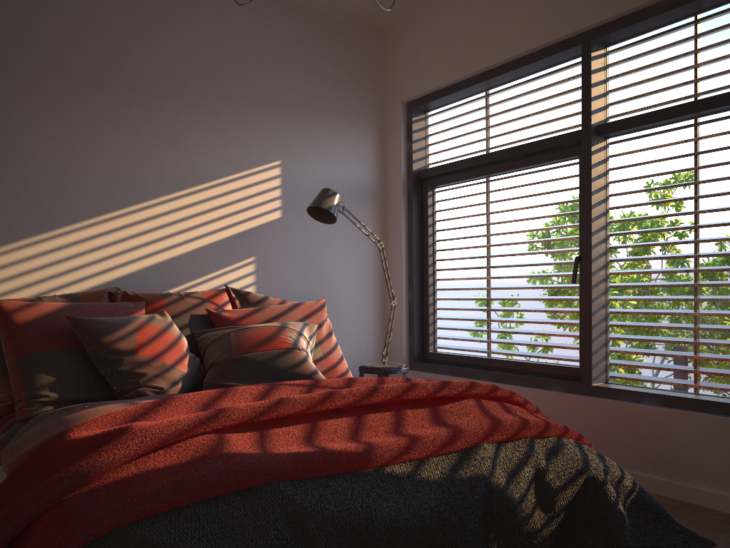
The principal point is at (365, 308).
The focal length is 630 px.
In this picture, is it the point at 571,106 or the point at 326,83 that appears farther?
the point at 326,83

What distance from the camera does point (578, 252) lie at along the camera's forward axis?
356 centimetres

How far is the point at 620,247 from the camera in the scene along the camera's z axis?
3.35m

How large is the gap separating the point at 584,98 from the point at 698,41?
0.58 meters

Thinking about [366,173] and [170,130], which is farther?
[366,173]

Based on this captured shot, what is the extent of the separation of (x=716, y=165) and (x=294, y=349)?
216 centimetres

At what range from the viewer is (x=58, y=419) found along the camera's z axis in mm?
2473

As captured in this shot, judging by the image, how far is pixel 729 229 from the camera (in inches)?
114

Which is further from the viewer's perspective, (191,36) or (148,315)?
(191,36)

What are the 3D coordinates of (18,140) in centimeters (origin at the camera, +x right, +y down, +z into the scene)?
(-182, -88, 332)

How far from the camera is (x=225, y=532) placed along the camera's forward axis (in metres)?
1.57

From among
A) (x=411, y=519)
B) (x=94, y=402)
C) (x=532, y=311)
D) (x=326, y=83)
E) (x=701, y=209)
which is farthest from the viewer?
(x=326, y=83)

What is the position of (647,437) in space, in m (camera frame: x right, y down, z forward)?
(1.37, 0.63, 3.06)

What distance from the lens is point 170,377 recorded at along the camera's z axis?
2.86 m

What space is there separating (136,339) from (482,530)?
1.77 m

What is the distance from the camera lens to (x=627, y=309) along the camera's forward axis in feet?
10.9

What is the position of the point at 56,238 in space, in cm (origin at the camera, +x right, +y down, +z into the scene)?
(-167, -38, 343)

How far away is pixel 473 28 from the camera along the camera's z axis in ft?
13.0

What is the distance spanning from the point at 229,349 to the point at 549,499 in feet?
5.31

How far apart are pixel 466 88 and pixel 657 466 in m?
2.53

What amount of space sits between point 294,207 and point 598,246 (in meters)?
1.97

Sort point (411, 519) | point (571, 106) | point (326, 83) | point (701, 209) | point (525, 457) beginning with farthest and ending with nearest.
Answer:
point (326, 83) > point (571, 106) > point (701, 209) > point (525, 457) > point (411, 519)

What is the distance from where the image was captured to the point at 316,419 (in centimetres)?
212
